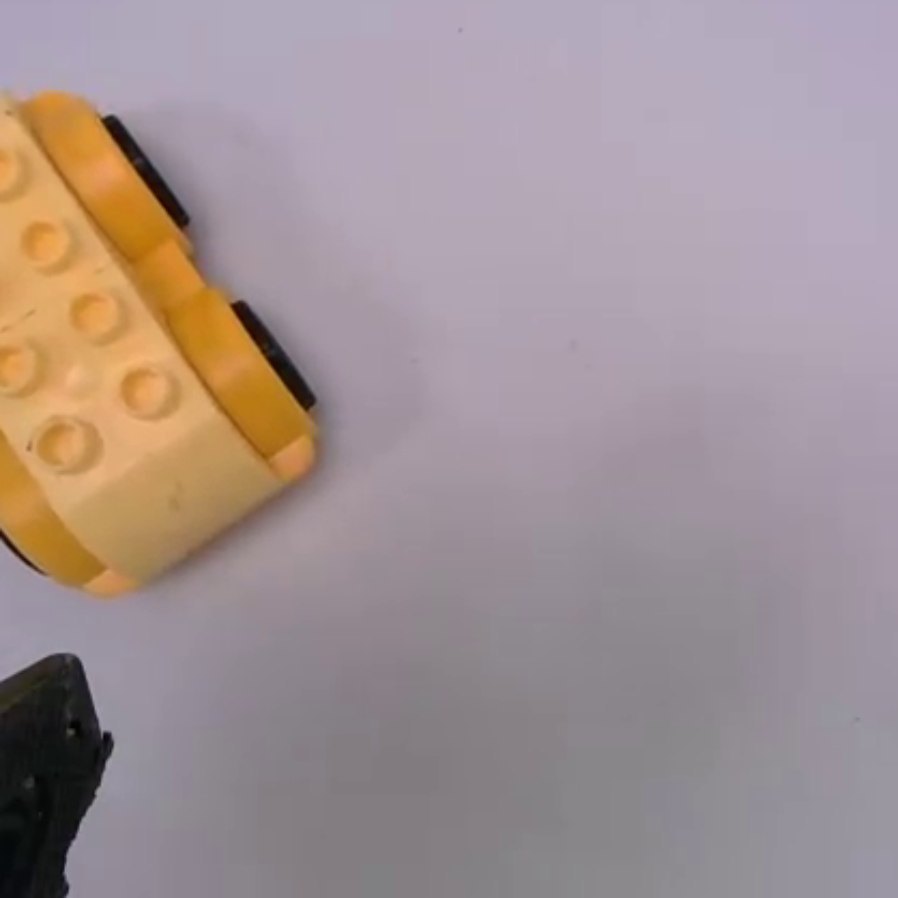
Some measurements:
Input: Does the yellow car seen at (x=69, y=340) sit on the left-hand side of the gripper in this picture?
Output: yes
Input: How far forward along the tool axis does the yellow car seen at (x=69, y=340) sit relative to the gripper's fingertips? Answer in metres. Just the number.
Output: 0.062
